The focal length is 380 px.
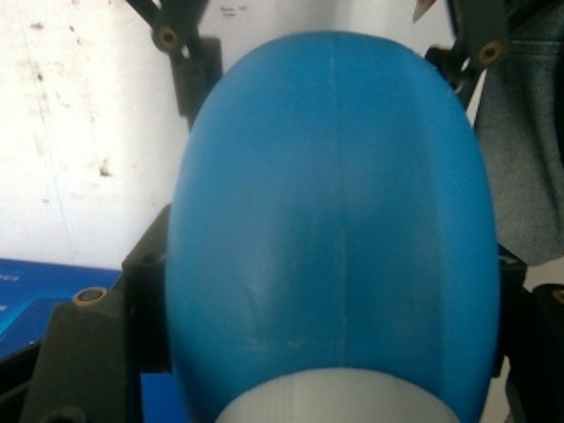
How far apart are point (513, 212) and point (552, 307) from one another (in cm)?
34.3

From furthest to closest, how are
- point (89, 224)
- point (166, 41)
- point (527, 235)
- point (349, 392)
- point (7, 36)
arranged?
1. point (527, 235)
2. point (89, 224)
3. point (7, 36)
4. point (166, 41)
5. point (349, 392)

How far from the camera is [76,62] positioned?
0.247m

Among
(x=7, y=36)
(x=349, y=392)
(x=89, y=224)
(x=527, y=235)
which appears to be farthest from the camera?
(x=527, y=235)

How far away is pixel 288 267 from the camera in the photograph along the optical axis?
0.208ft

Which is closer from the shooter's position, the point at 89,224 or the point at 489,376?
the point at 489,376

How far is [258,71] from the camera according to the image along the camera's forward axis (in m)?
0.074

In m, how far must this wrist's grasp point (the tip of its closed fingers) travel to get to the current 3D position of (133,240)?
0.226

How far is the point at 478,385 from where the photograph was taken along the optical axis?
0.066 meters

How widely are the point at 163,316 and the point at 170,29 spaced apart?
0.223 ft

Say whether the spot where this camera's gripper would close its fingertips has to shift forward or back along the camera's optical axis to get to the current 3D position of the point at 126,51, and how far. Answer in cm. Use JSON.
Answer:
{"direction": "forward", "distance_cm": 12.9}

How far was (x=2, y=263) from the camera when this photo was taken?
12.06 inches

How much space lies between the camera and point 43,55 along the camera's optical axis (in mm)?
246

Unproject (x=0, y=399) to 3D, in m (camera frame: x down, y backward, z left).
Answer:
(0.031, -0.062, 0.047)

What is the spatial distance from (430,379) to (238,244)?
3.9cm

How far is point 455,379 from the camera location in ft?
0.208

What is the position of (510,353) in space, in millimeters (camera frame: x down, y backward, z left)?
(28, -77, -45)

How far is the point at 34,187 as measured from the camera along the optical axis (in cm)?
28.6

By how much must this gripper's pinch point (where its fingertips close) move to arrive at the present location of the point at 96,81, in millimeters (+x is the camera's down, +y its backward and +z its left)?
(-95, -138, 130)

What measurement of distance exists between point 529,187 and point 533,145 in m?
0.039

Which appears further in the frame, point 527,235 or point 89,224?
point 527,235

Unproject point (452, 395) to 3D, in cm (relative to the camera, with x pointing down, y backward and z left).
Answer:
(3.0, -6.4, -2.8)

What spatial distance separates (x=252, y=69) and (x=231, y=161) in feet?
0.068

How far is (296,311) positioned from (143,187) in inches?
9.66

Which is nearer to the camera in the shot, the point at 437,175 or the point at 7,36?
the point at 437,175

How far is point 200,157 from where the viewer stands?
0.234 ft

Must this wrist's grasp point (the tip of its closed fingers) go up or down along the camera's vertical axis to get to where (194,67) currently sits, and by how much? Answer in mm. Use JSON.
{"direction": "up", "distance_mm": 45}
